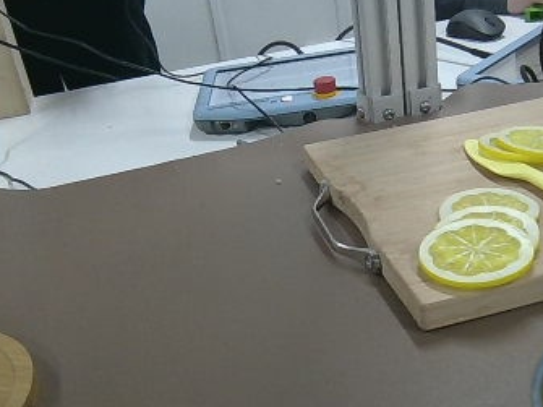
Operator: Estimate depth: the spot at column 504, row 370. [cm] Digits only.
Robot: 33.2
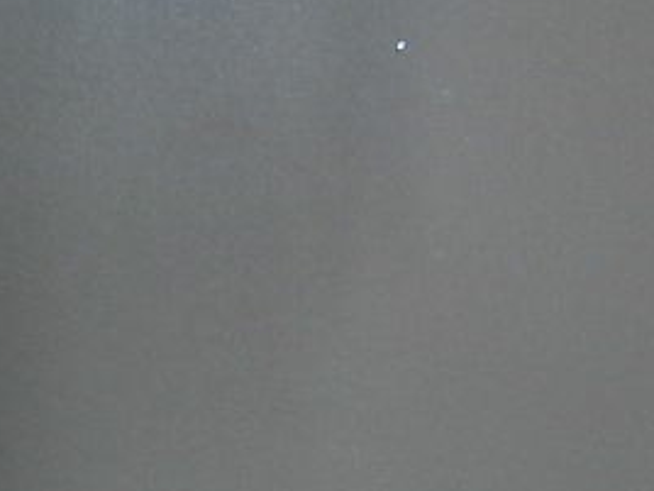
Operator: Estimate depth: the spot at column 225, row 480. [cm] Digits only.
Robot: 36.6
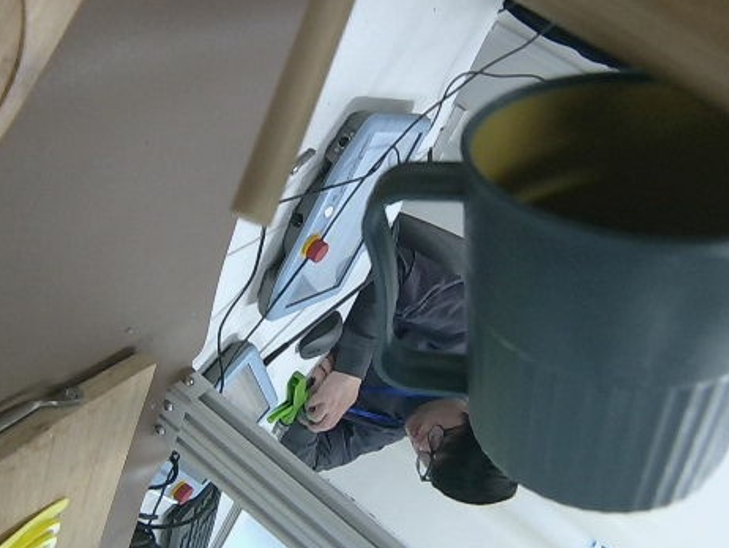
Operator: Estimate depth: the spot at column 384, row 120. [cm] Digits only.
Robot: 87.0
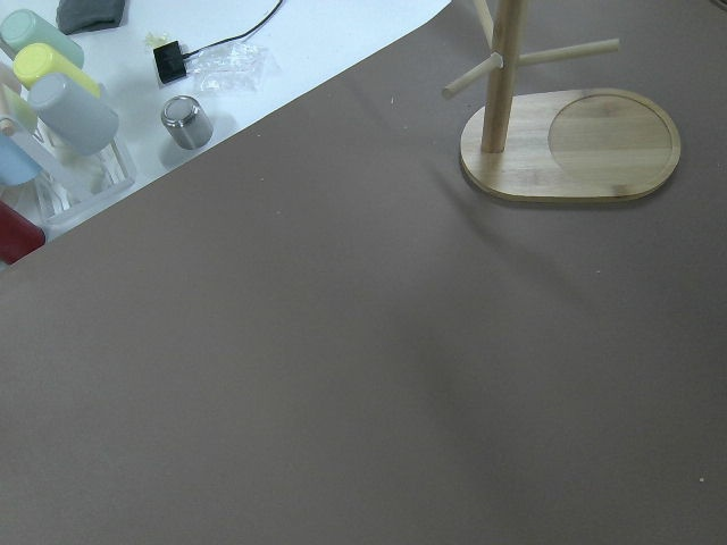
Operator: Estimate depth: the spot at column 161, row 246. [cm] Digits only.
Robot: 57.9
